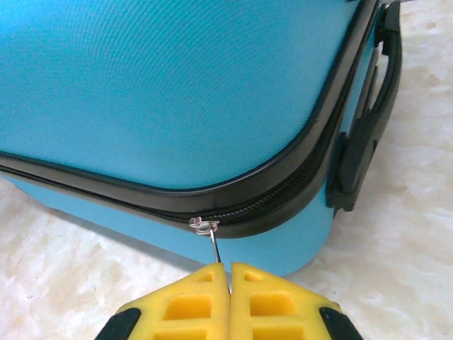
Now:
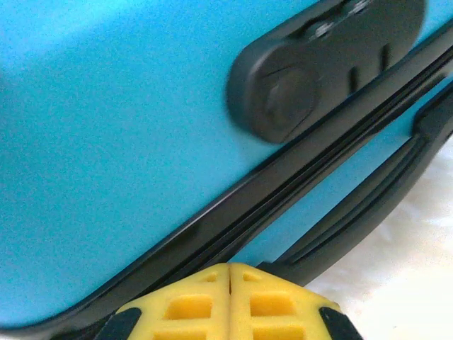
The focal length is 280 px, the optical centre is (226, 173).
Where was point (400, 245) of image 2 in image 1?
hidden
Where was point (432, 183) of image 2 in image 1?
hidden
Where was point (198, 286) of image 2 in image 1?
on the gripper
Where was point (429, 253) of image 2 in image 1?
hidden
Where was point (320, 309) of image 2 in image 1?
on the gripper
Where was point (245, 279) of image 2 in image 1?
on the gripper
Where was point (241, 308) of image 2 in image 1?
on the gripper
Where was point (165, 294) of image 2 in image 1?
on the gripper
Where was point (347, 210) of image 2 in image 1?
hidden
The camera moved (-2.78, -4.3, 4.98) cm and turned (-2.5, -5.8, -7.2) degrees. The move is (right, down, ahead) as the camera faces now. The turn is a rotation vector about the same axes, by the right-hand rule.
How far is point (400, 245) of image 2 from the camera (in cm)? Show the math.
Same point in image 1: hidden, so can't triangulate
Depth ~ 18.8 cm
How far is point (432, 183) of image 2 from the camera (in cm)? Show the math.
Same point in image 1: hidden, so can't triangulate
Depth ~ 21.0 cm
